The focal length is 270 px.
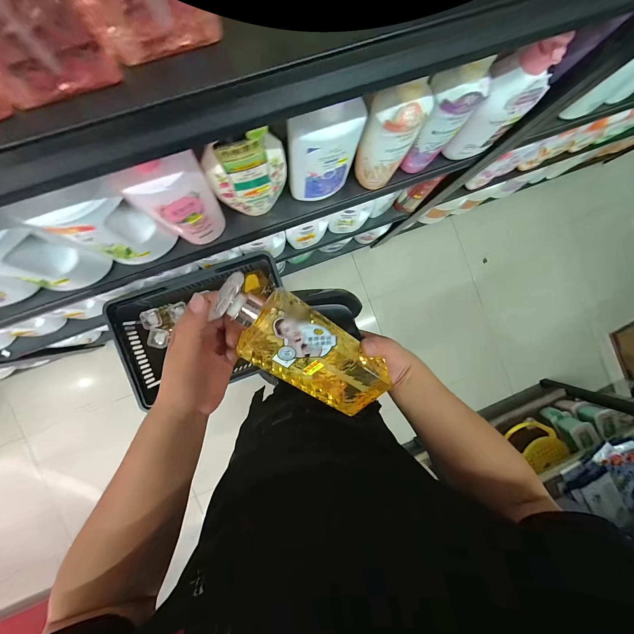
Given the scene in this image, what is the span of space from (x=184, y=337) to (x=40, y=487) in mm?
2167

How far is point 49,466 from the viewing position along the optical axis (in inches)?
61.25

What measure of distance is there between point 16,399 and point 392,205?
6.617ft

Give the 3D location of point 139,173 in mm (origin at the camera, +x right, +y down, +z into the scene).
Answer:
(-220, -177, 332)

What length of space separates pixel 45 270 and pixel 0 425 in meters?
1.643

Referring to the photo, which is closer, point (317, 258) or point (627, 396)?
point (317, 258)

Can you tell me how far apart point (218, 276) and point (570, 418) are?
5.287 feet

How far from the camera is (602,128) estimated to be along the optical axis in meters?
0.859

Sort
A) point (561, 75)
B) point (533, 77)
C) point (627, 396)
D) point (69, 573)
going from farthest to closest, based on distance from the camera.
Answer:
point (627, 396) > point (561, 75) > point (533, 77) > point (69, 573)

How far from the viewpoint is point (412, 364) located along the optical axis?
0.389 metres

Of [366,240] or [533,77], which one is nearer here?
[533,77]

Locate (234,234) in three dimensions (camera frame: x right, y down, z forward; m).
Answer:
(-0.169, -0.169, 0.550)

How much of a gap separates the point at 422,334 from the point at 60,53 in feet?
6.212

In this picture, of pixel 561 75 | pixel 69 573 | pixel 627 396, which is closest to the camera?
pixel 69 573

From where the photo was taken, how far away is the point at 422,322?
70.85 inches

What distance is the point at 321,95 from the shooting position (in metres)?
0.246

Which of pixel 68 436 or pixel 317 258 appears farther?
pixel 68 436

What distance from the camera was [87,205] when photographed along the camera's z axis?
33.0 centimetres

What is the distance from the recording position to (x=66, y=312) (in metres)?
0.730

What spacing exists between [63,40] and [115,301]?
0.685 meters

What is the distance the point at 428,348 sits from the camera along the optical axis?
1827mm

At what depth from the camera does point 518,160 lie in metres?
0.897

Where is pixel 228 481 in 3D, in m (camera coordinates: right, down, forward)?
(-0.127, 0.237, 0.386)
